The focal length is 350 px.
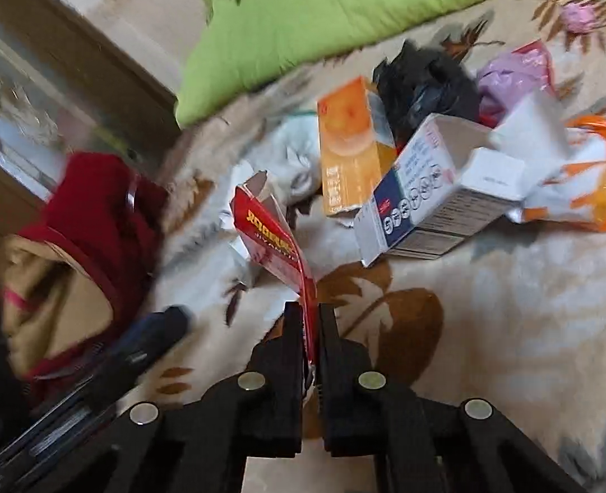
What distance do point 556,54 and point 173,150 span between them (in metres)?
0.741

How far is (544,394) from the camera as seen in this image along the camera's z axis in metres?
0.105

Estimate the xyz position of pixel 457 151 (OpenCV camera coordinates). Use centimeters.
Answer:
(5.9, -3.6, 11.9)

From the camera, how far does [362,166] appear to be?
216 mm

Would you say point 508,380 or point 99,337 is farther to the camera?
point 99,337

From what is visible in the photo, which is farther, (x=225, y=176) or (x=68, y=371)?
(x=225, y=176)

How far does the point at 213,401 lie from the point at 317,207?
225 mm

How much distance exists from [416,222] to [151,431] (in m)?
0.128

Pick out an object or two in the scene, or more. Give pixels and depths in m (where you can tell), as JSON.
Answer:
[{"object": "pink bag", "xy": [515, 78], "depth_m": 0.162}, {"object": "orange wrapper", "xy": [599, 183]}, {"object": "black plastic bag", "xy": [420, 88], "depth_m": 0.166}, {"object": "orange box", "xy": [351, 141], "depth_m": 0.224}, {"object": "red box", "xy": [272, 236], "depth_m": 0.129}]

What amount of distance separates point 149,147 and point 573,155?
3.836 feet

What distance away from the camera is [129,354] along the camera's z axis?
0.462 ft

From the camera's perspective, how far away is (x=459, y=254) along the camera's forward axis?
173mm

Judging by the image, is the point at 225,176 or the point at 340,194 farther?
the point at 225,176

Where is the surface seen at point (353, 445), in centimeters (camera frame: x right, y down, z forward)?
(1.1, 4.5, 6.8)

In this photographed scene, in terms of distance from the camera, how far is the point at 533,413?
0.103 meters

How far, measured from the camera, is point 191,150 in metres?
0.635

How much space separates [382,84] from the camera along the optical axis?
0.669 feet

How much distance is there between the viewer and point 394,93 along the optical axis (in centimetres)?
19.9
